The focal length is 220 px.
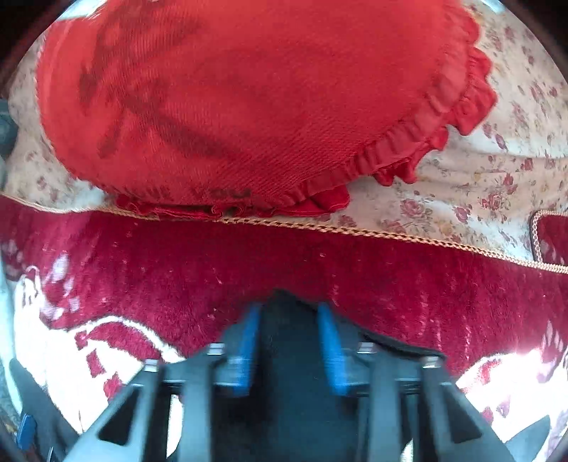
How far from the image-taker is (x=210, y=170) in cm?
12.1

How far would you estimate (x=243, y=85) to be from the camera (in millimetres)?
78

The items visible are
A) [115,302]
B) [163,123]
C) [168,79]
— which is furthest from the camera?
[115,302]

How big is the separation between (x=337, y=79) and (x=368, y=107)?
23 millimetres

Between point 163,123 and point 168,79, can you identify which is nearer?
point 168,79

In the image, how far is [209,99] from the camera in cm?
8.3

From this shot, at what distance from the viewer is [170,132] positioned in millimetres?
97

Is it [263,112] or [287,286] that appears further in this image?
[287,286]

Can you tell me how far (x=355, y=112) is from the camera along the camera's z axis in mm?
91

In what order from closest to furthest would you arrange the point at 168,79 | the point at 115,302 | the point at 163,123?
the point at 168,79 → the point at 163,123 → the point at 115,302

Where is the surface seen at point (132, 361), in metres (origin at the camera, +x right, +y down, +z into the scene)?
(-0.096, 0.070, 0.099)

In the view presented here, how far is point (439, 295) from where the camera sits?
112 mm

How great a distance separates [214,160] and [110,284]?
0.119 meters

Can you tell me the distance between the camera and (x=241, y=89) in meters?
0.080

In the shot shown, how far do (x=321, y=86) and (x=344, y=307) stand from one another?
0.113 m

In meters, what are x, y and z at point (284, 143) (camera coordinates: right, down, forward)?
(0.000, -0.057, 0.107)

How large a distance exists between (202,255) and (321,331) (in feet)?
0.282

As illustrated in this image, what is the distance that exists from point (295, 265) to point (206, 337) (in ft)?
0.217

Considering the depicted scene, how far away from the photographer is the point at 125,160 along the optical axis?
0.111 m

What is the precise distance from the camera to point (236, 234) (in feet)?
0.464

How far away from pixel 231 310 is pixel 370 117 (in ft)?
0.423

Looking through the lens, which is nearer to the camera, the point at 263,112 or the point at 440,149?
the point at 263,112

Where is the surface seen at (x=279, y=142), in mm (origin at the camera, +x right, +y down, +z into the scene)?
(-3, -57, 107)
